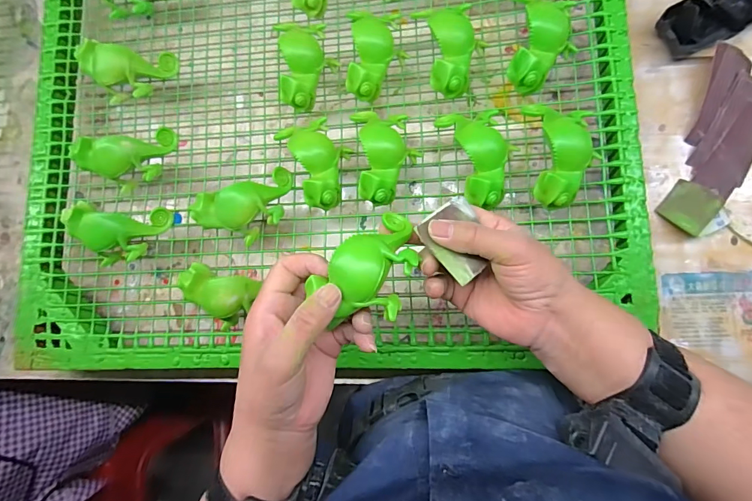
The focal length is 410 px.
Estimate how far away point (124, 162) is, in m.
0.388
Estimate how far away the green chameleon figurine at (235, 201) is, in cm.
39.3
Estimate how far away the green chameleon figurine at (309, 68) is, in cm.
40.3
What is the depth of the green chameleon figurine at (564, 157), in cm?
35.1
